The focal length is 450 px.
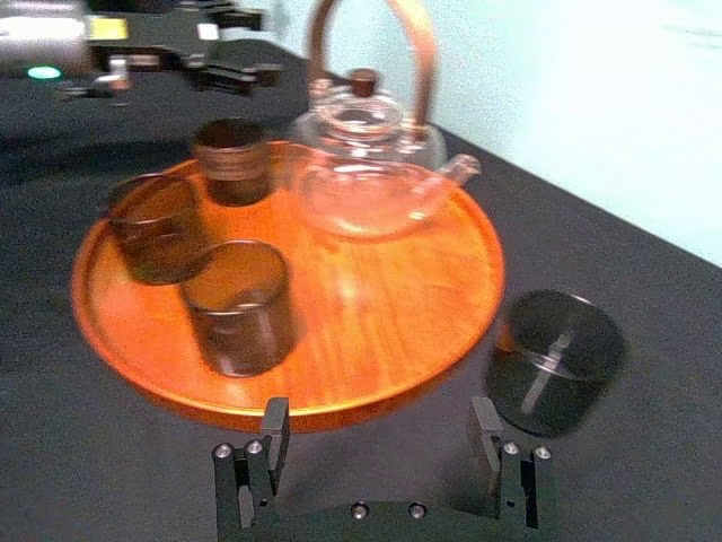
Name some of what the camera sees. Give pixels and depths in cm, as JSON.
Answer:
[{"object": "tray", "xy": [451, 282], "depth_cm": 34.8}]

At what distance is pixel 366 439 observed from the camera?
252 mm

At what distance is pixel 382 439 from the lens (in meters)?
0.25

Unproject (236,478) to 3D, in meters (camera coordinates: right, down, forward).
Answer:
(-0.042, 0.066, 0.145)

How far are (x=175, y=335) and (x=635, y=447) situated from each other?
0.961 ft

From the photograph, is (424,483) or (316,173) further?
(316,173)

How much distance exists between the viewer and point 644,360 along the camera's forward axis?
11.79 inches

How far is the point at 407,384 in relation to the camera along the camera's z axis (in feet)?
0.85

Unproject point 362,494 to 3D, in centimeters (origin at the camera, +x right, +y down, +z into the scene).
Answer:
(0.0, 11.2, 22.9)

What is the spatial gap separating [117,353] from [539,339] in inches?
10.77

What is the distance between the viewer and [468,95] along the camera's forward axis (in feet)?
1.75

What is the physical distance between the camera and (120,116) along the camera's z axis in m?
0.57

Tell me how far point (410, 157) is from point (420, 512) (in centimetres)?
27.4

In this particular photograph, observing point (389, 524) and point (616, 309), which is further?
point (616, 309)

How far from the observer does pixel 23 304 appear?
0.32 m

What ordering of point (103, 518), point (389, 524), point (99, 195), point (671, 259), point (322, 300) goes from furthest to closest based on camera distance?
point (99, 195)
point (671, 259)
point (322, 300)
point (103, 518)
point (389, 524)

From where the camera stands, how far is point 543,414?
248 mm

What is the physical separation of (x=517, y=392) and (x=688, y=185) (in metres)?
0.28
